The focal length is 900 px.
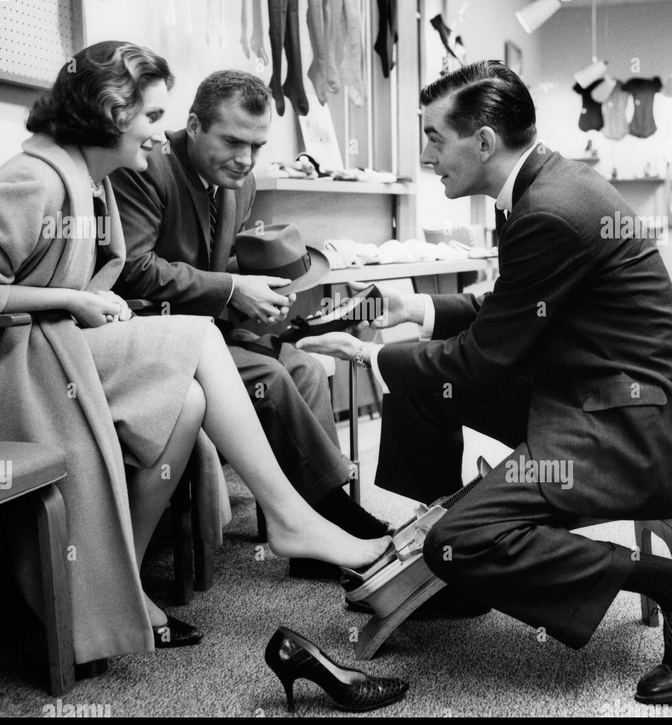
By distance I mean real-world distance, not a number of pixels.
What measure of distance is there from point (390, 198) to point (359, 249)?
1200 mm

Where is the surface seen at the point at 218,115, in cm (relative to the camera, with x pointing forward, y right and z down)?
(254, -34, -71)

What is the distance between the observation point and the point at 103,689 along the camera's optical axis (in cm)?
172

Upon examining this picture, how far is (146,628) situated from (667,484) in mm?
1017

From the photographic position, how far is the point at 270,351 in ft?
8.41

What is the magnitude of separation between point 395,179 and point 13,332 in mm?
3155

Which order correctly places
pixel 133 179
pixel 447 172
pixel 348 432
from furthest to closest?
pixel 348 432 > pixel 133 179 > pixel 447 172

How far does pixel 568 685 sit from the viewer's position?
1.71 m

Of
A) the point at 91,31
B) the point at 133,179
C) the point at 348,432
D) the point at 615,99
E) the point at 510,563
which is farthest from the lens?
the point at 615,99

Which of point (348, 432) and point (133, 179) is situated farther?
point (348, 432)

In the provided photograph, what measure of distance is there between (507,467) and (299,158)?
243cm

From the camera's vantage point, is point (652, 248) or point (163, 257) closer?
point (652, 248)

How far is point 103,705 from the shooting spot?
5.42 feet

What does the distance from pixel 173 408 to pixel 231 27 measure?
2397 millimetres

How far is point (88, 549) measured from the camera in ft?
5.66

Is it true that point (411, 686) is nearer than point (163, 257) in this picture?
Yes

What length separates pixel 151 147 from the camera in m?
2.14

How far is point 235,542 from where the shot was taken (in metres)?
2.61

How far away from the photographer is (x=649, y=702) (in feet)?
5.31

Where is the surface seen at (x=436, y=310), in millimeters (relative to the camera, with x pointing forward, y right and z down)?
(2225, 251, -130)

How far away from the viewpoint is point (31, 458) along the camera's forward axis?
158cm

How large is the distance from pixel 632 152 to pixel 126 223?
8844 mm

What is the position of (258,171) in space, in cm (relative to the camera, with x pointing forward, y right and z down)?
(372, -32, -80)
